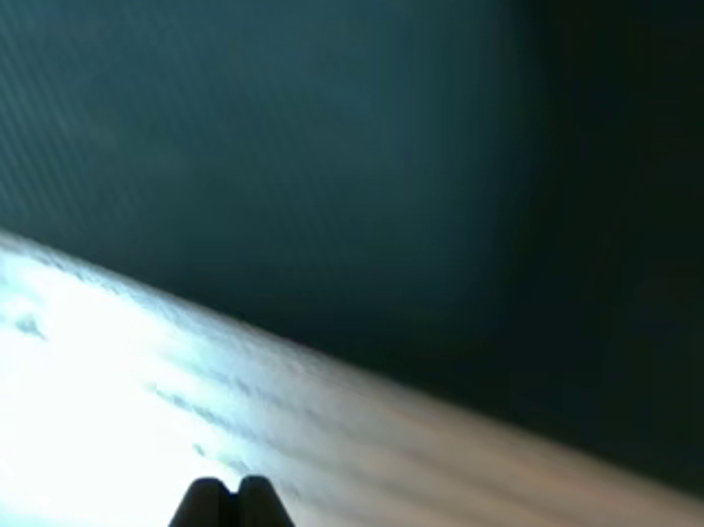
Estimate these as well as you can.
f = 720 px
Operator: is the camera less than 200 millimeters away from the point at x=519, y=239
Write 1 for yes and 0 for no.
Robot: 1
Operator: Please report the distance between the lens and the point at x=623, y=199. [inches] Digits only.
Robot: 5.7
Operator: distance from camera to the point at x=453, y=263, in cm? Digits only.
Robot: 14.4
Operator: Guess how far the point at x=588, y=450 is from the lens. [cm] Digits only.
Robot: 15.5
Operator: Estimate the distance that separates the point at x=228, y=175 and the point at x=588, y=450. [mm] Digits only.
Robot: 92
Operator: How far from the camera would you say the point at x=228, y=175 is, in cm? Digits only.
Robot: 13.8
